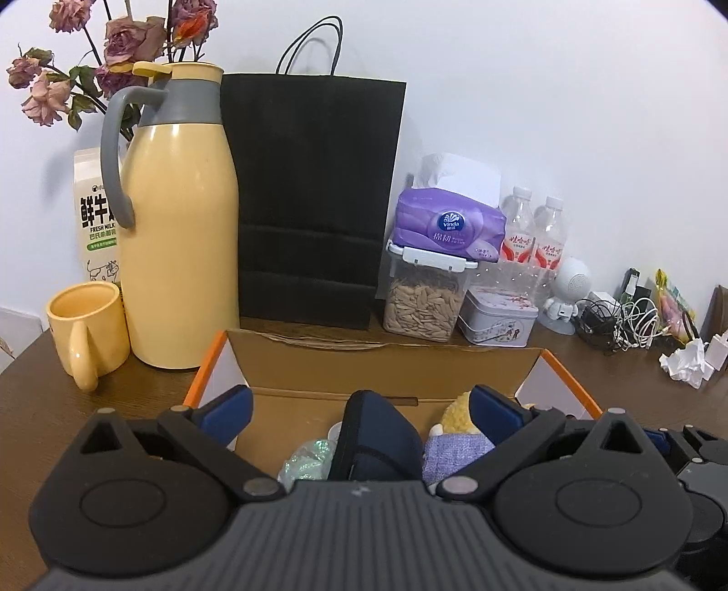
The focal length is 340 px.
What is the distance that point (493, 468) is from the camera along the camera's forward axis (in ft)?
0.214

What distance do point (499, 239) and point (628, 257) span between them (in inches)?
17.74

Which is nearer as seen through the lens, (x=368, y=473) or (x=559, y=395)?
(x=368, y=473)

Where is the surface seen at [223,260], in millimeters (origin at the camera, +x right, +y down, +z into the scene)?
(-142, -45, 327)

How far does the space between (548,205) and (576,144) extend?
0.460 ft

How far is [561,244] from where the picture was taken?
1.631 feet

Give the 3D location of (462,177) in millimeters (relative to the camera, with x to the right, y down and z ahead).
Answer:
(139, -176, 433)

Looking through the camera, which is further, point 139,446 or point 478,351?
point 478,351

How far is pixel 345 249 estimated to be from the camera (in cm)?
42.8

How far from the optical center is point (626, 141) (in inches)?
18.06

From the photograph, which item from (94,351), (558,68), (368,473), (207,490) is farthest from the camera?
(558,68)

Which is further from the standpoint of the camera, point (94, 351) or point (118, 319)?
point (118, 319)

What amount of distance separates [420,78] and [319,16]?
189 mm

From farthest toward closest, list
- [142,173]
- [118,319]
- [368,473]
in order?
[118,319] → [142,173] → [368,473]

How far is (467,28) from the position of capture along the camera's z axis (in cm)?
38.9

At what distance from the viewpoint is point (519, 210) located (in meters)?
0.501

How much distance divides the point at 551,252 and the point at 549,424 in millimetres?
509

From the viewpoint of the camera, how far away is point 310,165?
0.387 metres

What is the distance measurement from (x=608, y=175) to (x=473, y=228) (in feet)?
1.277

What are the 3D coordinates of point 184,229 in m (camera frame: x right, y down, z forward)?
(-0.162, -0.068, 0.276)

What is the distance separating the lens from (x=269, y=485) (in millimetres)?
60

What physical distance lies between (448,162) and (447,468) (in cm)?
39.1

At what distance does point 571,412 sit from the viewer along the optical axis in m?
0.268
